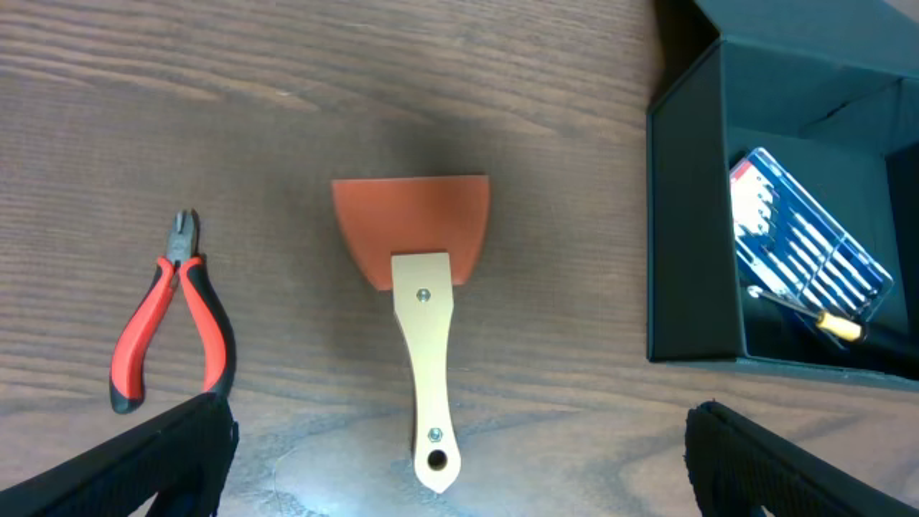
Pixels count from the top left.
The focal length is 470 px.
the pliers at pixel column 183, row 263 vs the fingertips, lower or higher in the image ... higher
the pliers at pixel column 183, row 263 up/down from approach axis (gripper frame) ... 1.6 inches down
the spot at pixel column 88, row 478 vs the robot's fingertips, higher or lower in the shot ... lower
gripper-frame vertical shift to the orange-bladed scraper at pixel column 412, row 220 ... 1.2 inches down
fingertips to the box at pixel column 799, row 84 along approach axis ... 9.4 inches
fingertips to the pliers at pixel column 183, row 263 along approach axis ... 6.2 inches
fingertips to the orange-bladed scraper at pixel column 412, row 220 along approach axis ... 7.6 inches
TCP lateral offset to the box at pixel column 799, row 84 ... 8.3 inches to the right
